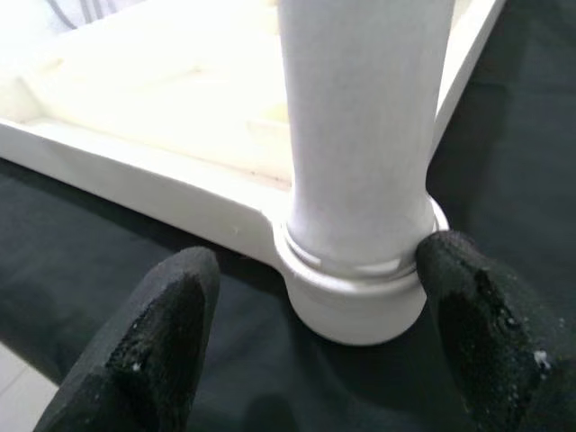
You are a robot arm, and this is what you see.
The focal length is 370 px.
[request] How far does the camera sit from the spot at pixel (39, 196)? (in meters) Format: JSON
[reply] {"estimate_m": 0.223}
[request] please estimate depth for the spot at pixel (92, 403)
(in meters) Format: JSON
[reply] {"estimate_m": 0.054}
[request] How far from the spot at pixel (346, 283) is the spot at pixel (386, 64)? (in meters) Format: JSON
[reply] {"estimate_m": 0.058}
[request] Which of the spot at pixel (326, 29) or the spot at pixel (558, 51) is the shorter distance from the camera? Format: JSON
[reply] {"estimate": "spot at pixel (326, 29)"}
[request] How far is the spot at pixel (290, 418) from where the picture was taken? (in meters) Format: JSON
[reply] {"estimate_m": 0.116}
